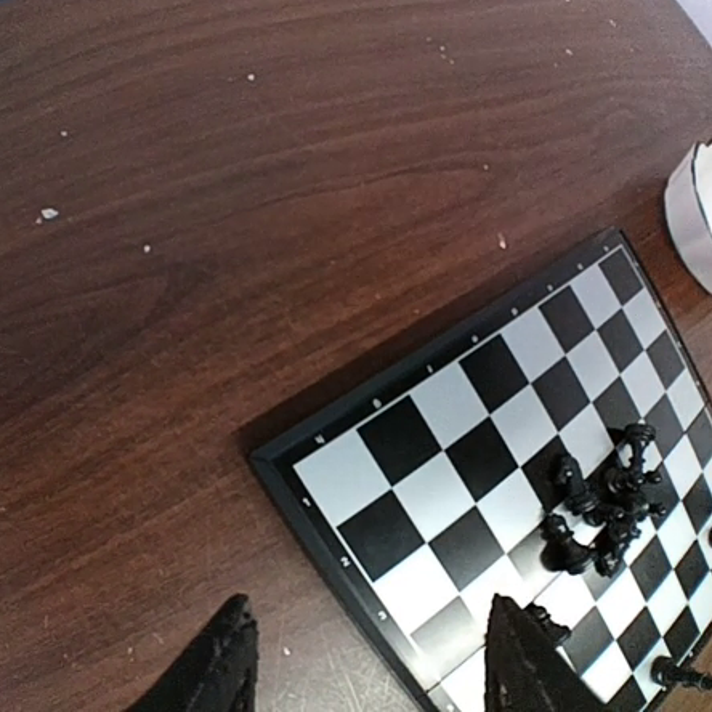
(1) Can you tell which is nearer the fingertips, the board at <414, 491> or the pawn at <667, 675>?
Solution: the board
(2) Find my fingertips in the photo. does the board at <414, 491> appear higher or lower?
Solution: higher
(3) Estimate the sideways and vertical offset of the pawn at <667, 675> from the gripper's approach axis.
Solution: right by 7.2 inches, down by 8.0 inches
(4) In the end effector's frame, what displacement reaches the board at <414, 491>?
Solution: right by 0.8 inches, down by 3.0 inches, forward by 5.1 inches
